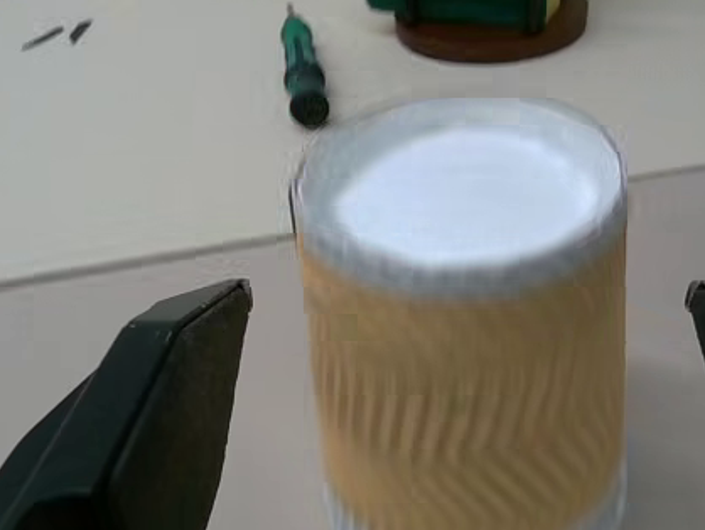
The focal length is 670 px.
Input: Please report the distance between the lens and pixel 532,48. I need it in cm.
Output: Close to 32.2 centimeters.
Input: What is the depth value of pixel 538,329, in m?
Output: It's about 0.102 meters away.
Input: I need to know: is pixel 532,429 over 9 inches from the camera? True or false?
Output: false
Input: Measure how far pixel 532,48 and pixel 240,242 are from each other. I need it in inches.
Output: 7.1 inches or so.
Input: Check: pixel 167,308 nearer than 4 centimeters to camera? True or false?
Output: false
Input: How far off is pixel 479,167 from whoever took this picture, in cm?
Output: Its depth is about 11.2 centimeters.
